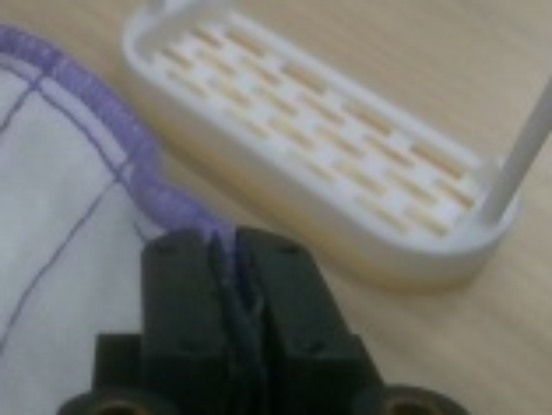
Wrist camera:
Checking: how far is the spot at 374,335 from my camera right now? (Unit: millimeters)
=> 263 mm
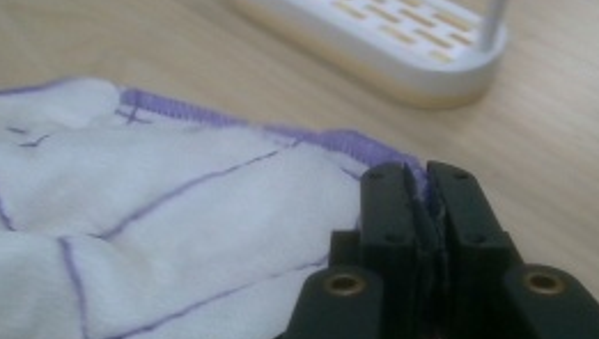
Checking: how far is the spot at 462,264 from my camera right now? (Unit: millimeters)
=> 74 mm
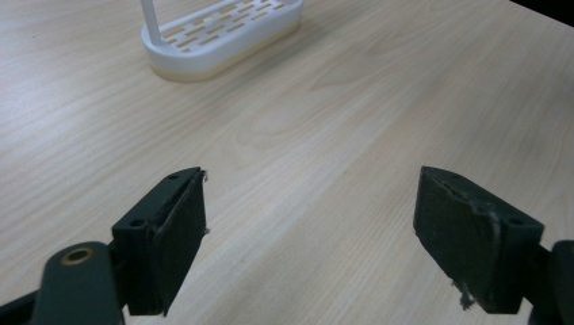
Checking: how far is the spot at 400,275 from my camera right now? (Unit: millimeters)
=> 166 mm
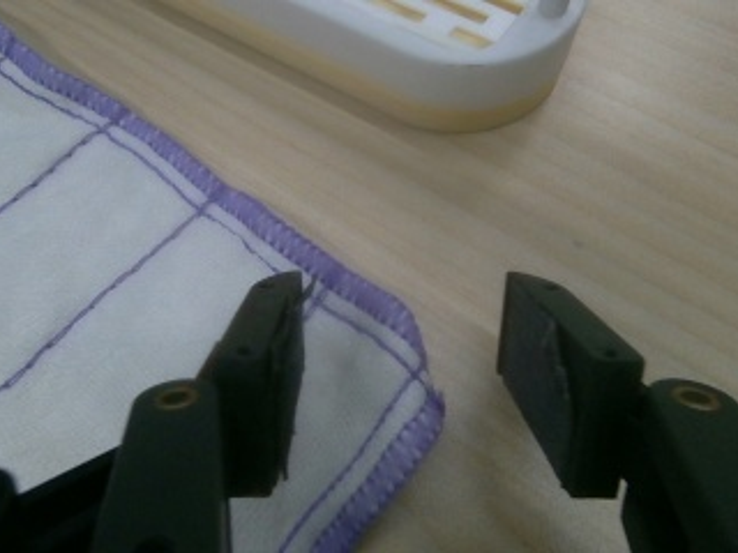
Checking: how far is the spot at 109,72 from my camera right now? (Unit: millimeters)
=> 159 mm
